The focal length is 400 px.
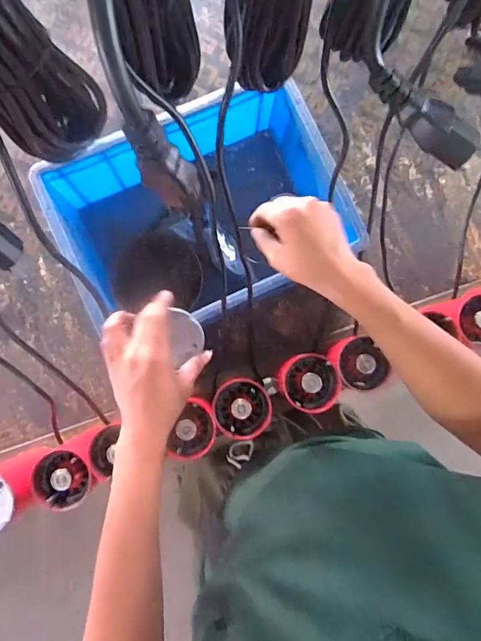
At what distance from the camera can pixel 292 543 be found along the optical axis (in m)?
0.346

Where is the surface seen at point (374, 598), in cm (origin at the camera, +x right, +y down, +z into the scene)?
(9.3, 19.3, 27.9)

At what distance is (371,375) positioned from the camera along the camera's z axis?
1.827ft

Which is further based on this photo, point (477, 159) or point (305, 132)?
point (477, 159)

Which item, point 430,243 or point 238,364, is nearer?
point 238,364

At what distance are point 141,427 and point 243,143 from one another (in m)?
0.530

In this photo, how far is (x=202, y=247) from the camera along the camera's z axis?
0.645 metres

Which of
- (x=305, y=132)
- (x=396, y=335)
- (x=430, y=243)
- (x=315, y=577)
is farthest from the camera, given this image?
(x=430, y=243)

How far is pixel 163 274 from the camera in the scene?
678 mm

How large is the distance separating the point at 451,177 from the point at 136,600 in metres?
0.815

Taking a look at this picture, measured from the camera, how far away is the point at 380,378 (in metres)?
0.553

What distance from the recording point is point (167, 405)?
17.49 inches

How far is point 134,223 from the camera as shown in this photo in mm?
862

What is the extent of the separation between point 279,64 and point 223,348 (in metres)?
0.428

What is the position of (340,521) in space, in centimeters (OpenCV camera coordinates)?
(8.3, 16.7, 33.3)

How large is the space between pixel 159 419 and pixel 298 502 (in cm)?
16.6

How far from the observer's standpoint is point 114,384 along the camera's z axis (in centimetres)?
45.9

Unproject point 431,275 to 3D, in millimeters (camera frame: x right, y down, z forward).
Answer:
(352, -82, 738)

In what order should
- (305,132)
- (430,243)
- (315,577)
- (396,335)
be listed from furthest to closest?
(430,243) > (305,132) > (396,335) > (315,577)

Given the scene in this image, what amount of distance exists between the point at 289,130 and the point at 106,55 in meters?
0.579

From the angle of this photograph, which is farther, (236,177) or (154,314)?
(236,177)

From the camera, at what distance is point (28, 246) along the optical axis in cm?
69.5

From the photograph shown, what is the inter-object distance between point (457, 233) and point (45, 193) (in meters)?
0.698
